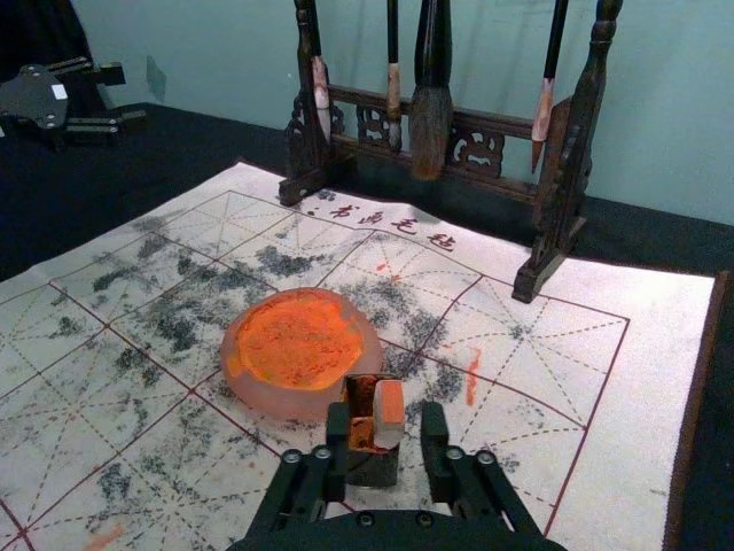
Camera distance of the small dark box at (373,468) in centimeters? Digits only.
20.3
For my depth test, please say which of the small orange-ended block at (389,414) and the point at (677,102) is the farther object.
point at (677,102)
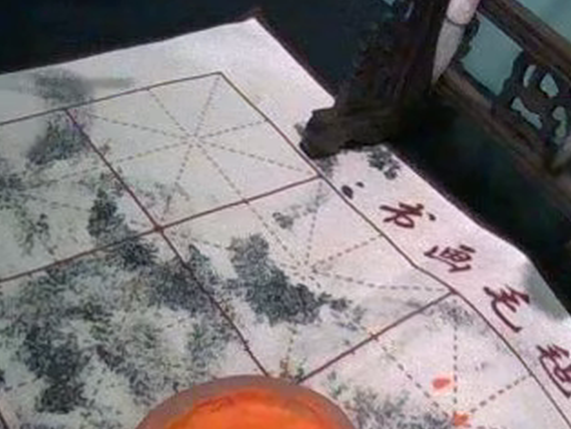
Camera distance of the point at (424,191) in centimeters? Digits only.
38.9
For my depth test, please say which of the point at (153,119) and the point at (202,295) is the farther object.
point at (153,119)
